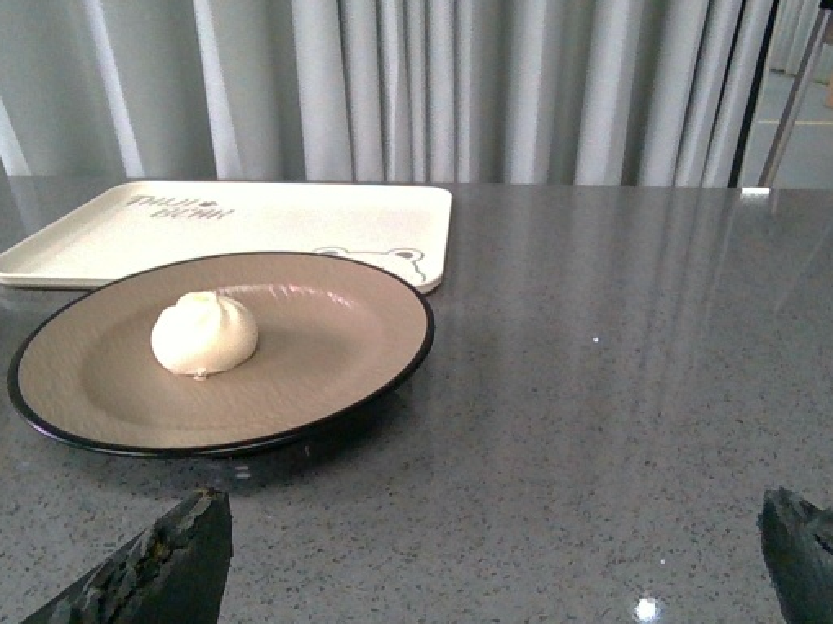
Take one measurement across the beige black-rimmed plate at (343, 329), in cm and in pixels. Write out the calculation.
Actual span ≈ 21.7 cm
Opposite edges: (8, 388), (433, 323)
Span in the image = √((433 − 8)² + (388 − 323)²) = 430 px
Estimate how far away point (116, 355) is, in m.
0.37
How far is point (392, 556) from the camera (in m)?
0.29
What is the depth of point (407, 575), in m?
0.28
